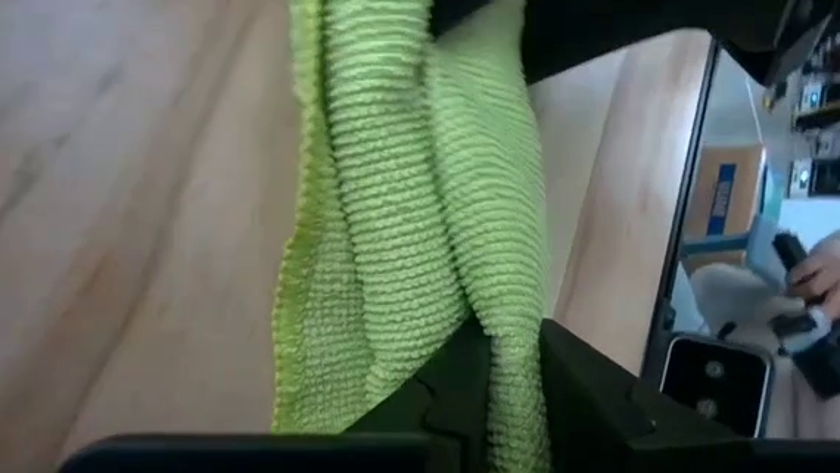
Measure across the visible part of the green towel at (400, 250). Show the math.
Real size ≈ 5.0 cm
Endpoints: (287, 252), (544, 248)
Size in pixels = √((544 − 287)² + (252 − 248)²) = 257 px
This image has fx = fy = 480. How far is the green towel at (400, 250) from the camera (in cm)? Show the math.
Depth = focal length × real size ÷ size in pixels = 480 × 5.0 ÷ 257 = 9.3 cm
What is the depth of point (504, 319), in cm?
9.0
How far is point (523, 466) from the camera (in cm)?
8.4
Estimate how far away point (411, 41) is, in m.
0.09
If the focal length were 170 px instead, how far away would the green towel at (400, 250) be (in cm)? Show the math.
Depth = focal length × real size ÷ size in pixels = 170 × 5.0 ÷ 257 = 3.3 cm
